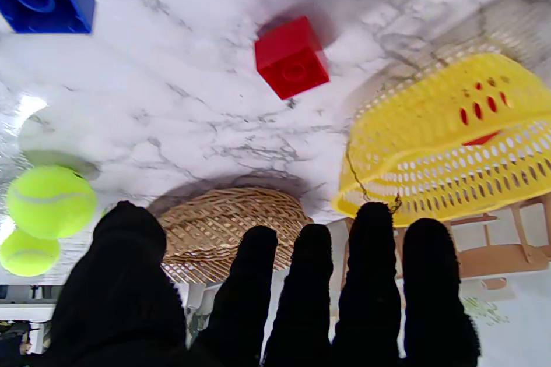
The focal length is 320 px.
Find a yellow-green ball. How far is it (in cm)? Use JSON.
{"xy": [52, 200], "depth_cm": 25.7}
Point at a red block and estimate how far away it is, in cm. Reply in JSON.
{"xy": [290, 58], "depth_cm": 16.9}
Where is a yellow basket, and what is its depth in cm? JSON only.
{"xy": [425, 140], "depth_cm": 17.9}
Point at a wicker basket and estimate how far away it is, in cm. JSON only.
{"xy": [207, 223], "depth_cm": 33.3}
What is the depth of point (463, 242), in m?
0.662
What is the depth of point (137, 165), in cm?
29.8
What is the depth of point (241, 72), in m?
0.200
